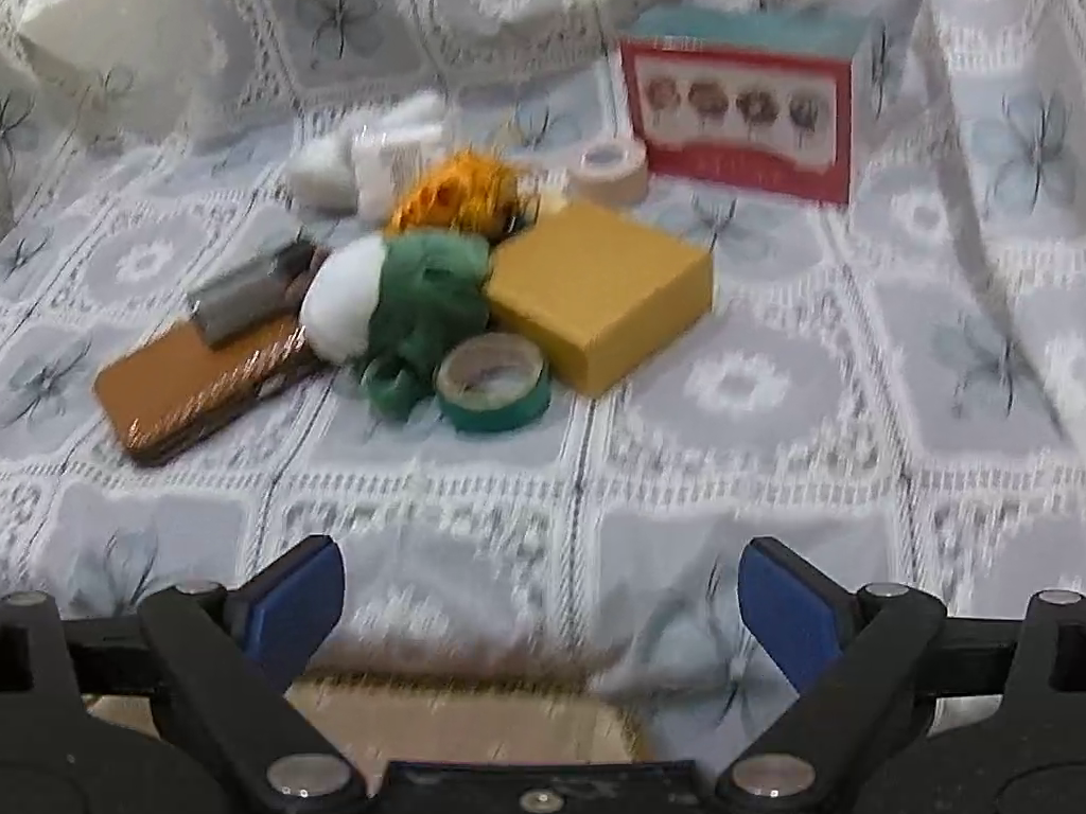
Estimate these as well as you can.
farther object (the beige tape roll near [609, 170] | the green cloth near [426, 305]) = The beige tape roll
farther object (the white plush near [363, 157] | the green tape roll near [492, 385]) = The white plush
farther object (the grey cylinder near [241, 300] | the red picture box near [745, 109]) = The red picture box
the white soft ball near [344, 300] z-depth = 12.8 in
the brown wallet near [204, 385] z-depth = 13.6 in
